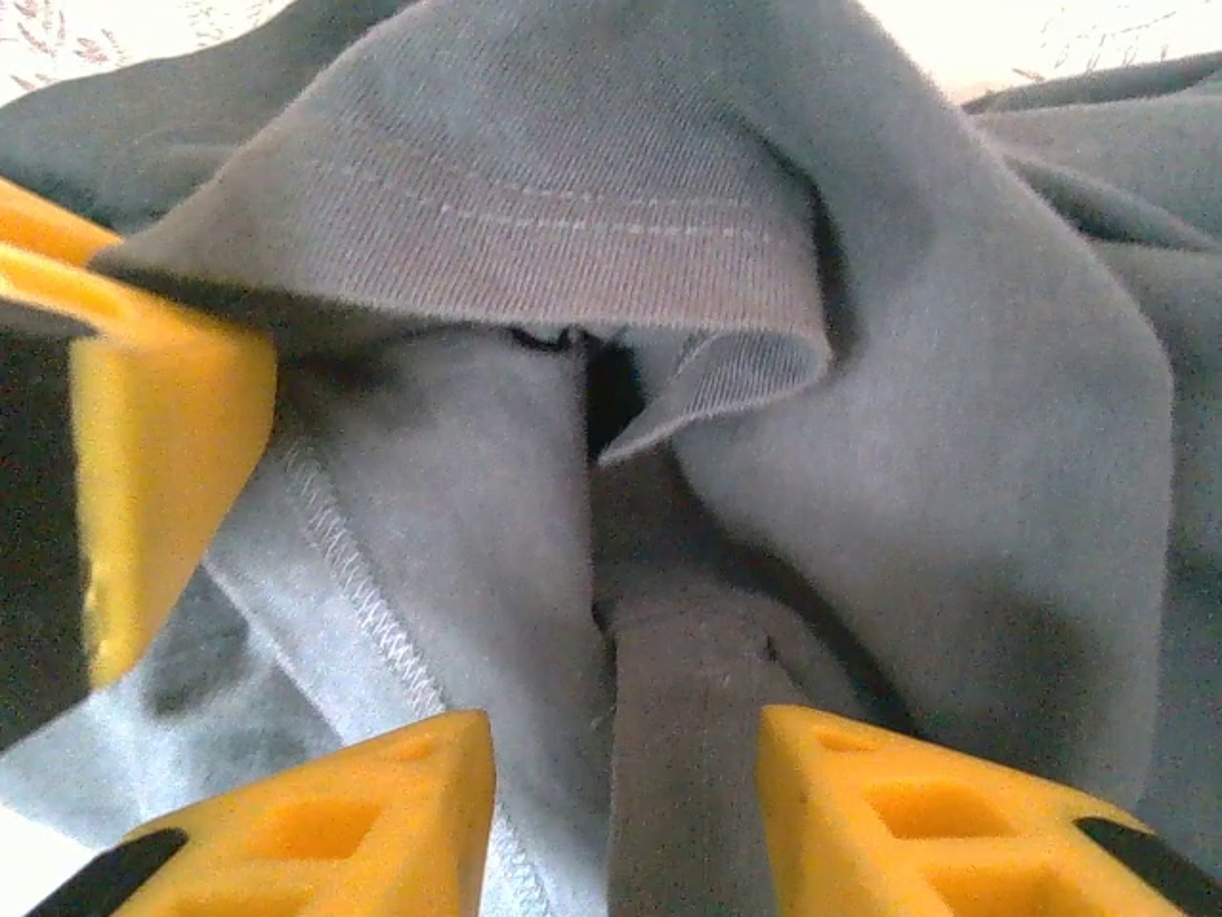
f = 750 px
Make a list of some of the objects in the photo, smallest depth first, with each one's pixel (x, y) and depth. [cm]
gray cloth garment: [951, 375], 9.2 cm
gray cloth garment: [117, 149], 13.9 cm
gray cloth garment: [1144, 81], 14.3 cm

